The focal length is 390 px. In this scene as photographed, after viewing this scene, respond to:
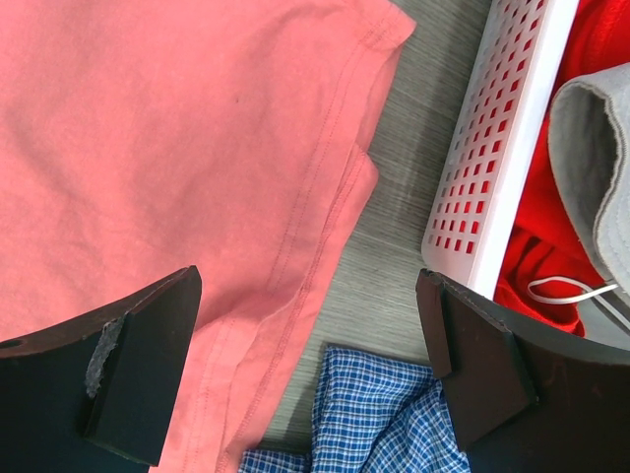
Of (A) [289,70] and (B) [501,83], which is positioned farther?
(A) [289,70]

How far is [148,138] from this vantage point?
0.689 ft

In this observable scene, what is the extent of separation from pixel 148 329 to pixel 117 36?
171 millimetres

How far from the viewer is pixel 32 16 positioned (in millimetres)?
188

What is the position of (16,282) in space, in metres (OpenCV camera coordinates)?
(-0.156, 0.024, 0.199)

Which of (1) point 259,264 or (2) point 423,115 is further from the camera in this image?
(2) point 423,115

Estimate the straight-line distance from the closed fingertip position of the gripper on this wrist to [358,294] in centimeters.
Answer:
12.1

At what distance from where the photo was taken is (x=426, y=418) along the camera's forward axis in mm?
253

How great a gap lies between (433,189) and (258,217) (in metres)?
0.125

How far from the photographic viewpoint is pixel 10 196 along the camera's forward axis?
0.193m

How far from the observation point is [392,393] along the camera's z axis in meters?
0.268

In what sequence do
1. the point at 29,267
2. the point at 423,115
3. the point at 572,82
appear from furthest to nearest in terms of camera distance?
the point at 423,115 → the point at 29,267 → the point at 572,82

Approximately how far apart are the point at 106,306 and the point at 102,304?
12.8 cm

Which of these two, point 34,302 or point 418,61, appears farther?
point 418,61

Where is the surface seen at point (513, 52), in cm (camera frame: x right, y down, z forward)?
(10.5, -9.8, 20.4)

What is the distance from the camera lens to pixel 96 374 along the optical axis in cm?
8.1

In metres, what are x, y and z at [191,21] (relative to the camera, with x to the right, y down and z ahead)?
(-0.069, -0.118, 0.210)

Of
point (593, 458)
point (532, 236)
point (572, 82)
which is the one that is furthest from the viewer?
point (532, 236)

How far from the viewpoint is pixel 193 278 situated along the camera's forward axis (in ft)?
0.471

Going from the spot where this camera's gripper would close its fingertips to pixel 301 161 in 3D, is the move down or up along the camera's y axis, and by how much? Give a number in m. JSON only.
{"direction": "up", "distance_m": 0.064}

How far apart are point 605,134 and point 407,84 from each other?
120 mm

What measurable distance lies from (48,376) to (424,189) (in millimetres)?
243

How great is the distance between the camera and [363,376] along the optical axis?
256 mm

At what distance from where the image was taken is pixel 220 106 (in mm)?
220

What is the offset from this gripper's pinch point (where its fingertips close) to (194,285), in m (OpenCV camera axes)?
(-0.043, 0.000, -0.006)

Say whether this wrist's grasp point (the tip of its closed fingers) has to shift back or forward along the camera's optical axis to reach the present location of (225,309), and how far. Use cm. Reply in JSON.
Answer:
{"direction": "forward", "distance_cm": 8.5}

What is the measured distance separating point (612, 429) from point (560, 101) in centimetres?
15.5
